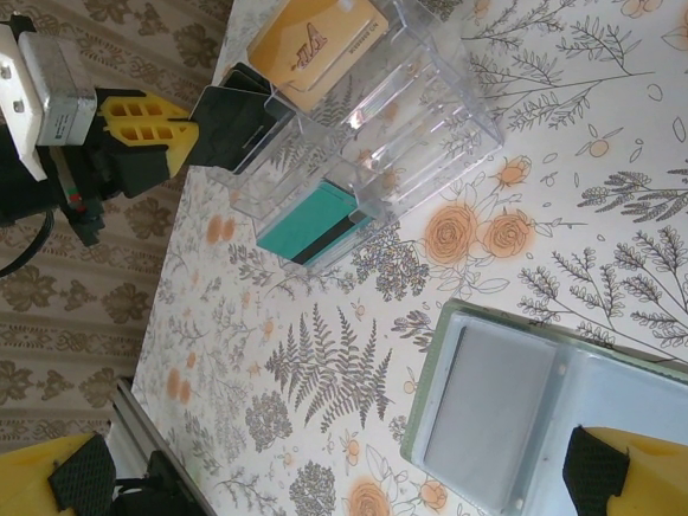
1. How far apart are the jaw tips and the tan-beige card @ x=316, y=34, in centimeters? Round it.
Distance is 28 centimeters.
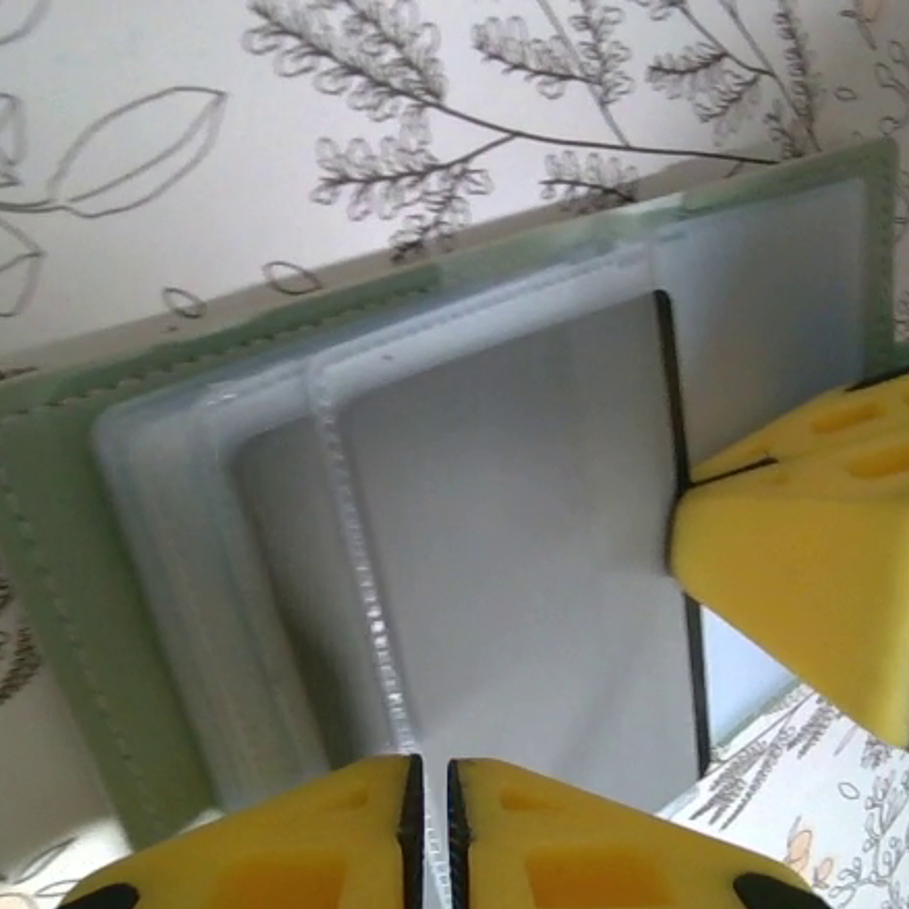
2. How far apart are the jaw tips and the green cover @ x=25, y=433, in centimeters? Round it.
Distance is 6 centimeters.
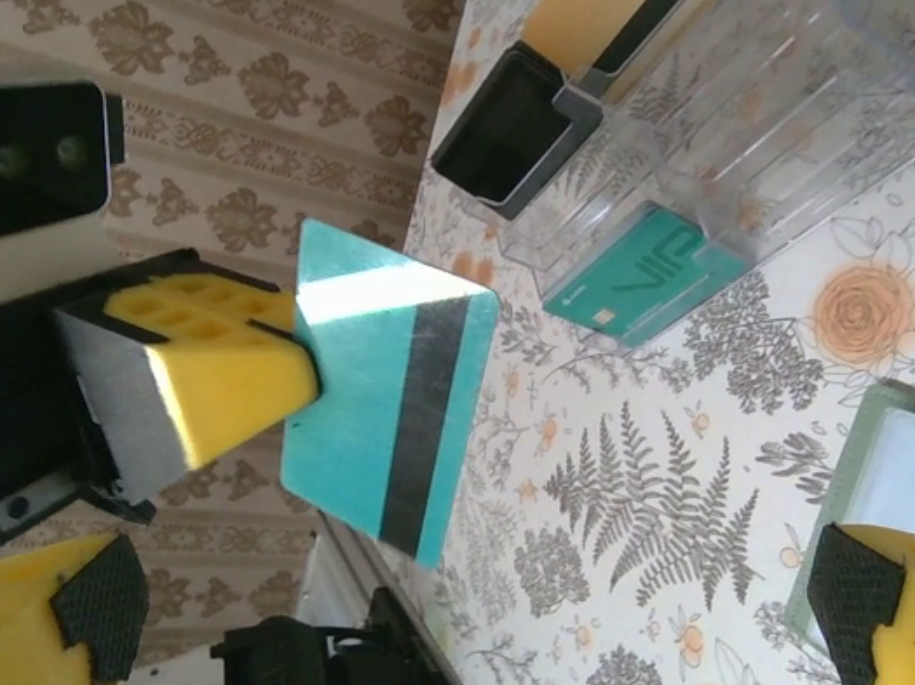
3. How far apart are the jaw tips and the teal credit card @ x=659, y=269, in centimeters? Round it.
Distance is 26 centimeters.
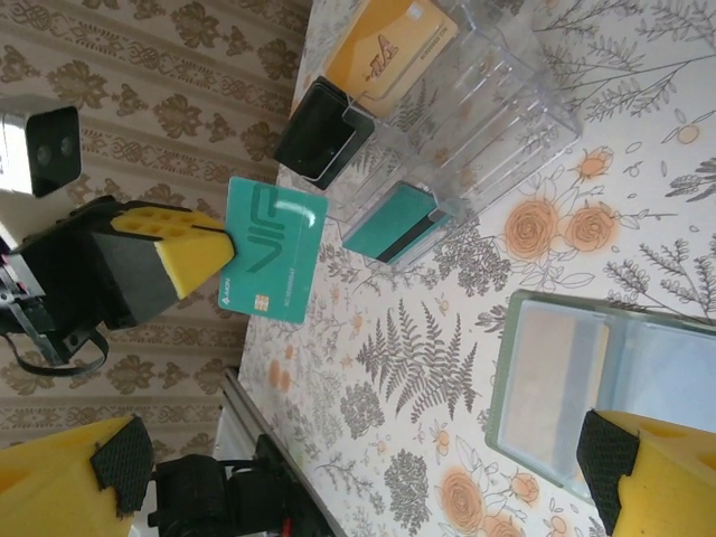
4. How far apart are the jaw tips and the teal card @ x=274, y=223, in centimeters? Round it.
Distance is 17 centimeters.
